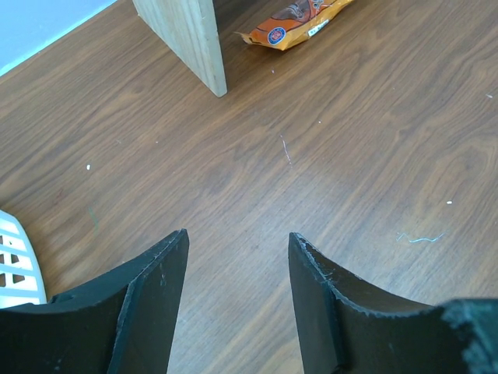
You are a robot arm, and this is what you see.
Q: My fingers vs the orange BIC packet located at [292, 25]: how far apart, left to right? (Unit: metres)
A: right: 0.062 m
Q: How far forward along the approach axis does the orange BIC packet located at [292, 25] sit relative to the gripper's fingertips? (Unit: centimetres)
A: 34.2 cm
